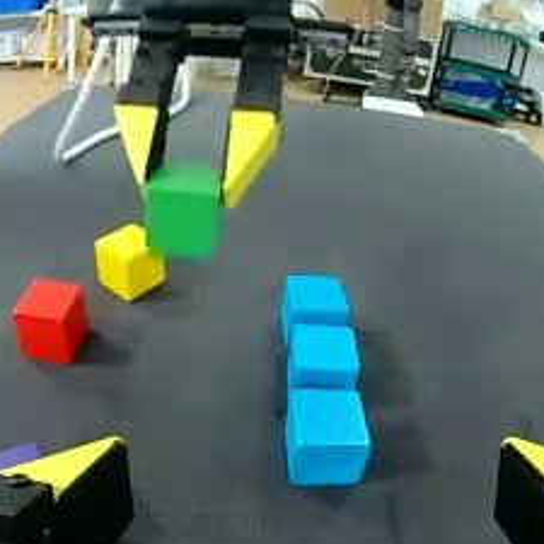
the blue cube at (325, 424) width estimate = 3.2 cm.
deeper object, the red cube at (51, 310) vs the green cube at (184, 189) = The red cube.
which nearer the blue cube at (325, 424) or the yellow cube at (131, 272) = The blue cube.
